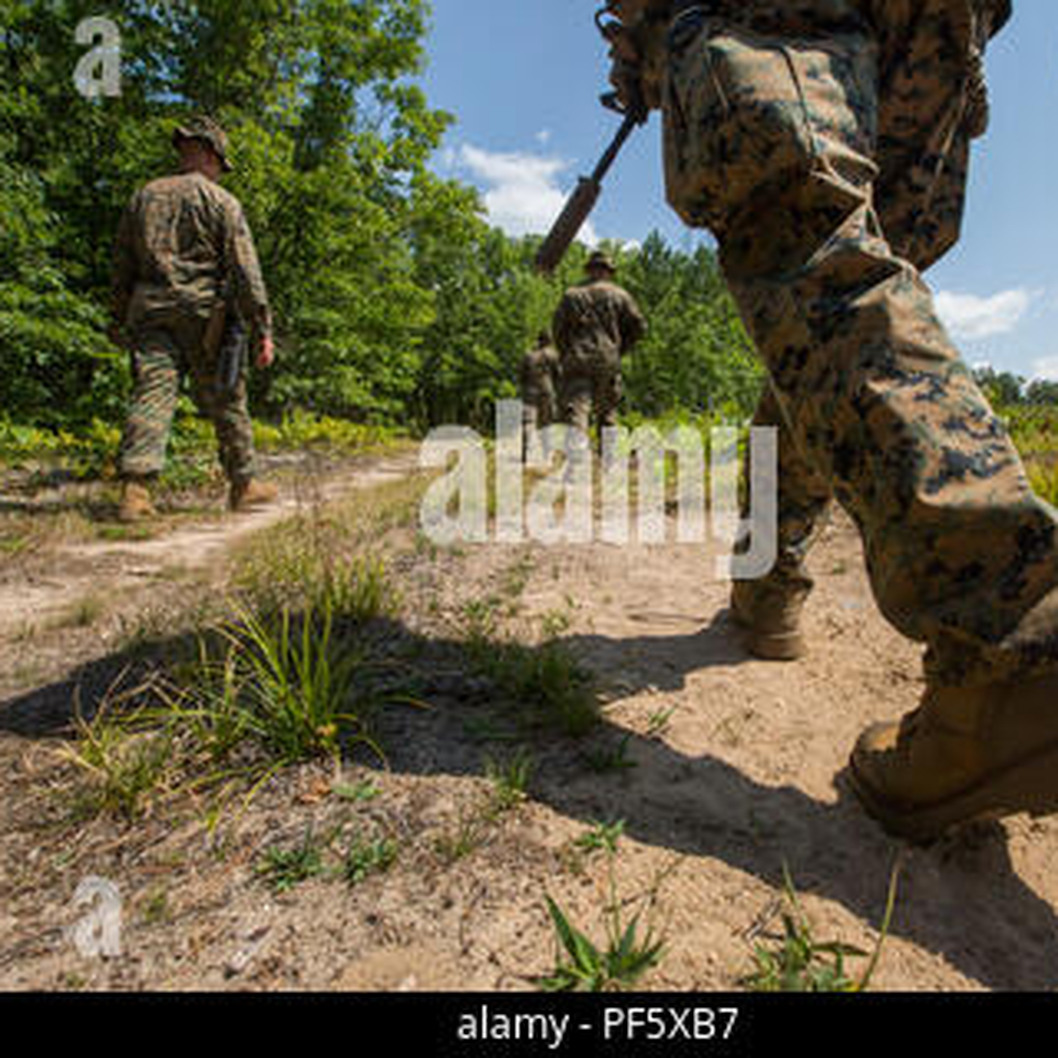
Operator: What's the depth to the soldier walking on trail @ [186, 315]?
Robot: It's roughly 265.6 cm from the lens.
Operator: Any idea how far the soldier walking on trail @ [186, 315] is from point [834, 216]?
Robot: Roughly 265.8 cm in a straight line.
Operator: For this image, determine the depth of point [814, 226].
Robot: 75.4 cm or so.
Operator: Is the tan combat boot @ [1019, 752] in excess of 200 cm from the lens? Answer yes or no.
Robot: No.
Operator: depth from camera for the boot sole @ [1056, 778]
Robot: It's roughly 63.7 cm from the lens.
